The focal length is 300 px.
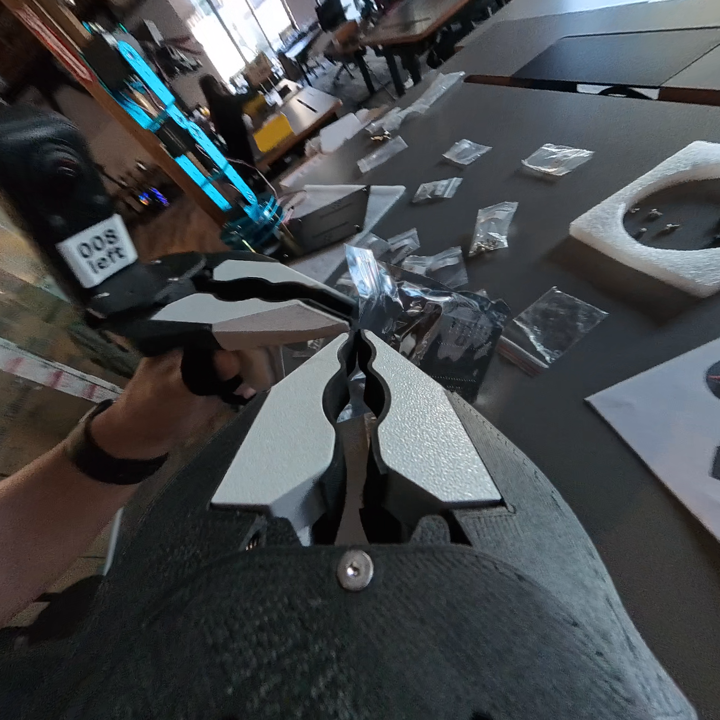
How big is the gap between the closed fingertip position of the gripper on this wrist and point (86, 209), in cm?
16.1

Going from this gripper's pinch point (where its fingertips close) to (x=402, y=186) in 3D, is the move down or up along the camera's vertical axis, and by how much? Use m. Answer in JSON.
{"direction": "up", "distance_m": 0.255}

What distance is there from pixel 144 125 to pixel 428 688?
61.1 centimetres

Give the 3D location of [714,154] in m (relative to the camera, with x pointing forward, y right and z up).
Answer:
(0.242, 0.284, 0.165)

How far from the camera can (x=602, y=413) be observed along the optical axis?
19.9 cm

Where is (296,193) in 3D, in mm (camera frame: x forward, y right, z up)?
(669, -142, 369)

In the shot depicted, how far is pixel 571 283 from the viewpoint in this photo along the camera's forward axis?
258mm

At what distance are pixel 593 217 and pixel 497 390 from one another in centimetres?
17.9

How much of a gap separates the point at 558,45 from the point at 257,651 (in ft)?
2.505

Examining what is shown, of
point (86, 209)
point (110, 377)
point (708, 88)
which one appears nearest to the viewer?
point (86, 209)

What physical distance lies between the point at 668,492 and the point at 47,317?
366.2 centimetres

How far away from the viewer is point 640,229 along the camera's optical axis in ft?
0.822

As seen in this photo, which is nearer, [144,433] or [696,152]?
[144,433]

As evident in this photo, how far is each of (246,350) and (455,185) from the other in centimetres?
38.8

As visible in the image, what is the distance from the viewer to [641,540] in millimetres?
161

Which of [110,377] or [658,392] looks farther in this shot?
[110,377]

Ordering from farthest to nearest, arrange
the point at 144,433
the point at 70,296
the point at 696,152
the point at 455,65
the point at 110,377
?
the point at 110,377 → the point at 455,65 → the point at 696,152 → the point at 144,433 → the point at 70,296

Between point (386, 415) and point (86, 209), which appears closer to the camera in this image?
point (386, 415)

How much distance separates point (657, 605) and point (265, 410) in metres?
0.211

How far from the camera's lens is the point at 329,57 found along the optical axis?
394.9 centimetres

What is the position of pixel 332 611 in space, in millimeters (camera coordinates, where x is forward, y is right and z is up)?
(45, -4, -38)

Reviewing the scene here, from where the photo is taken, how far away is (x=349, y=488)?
25.6cm

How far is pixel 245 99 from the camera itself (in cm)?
382.1

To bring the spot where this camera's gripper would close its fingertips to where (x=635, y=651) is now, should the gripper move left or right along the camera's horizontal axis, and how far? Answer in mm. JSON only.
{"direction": "right", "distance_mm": 42}

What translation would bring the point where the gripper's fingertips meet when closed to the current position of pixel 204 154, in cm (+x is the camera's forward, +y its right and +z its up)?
(30.4, -23.4, 29.8)

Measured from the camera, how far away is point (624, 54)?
1.263 feet

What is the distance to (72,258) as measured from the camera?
0.165 m
